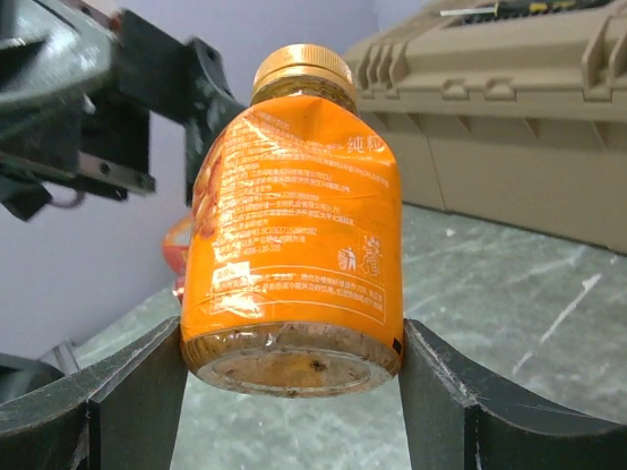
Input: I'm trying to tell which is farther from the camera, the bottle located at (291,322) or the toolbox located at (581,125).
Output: The toolbox
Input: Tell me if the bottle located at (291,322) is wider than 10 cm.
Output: No
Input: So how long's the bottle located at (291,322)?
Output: 12.1 cm
